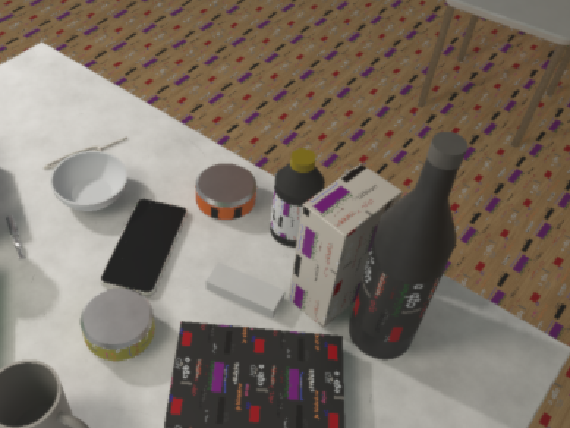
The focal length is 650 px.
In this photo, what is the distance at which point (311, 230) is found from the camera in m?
0.70

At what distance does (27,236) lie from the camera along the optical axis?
33.31 inches

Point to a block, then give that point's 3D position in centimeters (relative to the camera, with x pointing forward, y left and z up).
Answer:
(245, 289), at (79.9, 4.9, -9.3)

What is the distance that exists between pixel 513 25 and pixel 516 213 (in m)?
0.61

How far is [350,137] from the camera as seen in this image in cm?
248.5

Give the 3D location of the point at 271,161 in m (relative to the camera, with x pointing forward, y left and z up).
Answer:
(2.361, 0.050, 0.186)

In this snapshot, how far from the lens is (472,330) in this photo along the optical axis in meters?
0.81

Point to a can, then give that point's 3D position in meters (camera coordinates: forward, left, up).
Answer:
(117, 324), at (0.728, 0.191, -0.127)

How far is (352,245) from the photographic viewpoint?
695mm

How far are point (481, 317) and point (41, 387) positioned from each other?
52.4 centimetres

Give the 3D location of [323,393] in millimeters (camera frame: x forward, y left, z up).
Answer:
(709, -41, -195)

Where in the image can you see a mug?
(25, 405)

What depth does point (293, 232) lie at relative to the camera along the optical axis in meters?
0.85

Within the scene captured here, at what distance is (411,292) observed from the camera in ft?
2.20

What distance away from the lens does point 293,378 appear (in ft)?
2.35
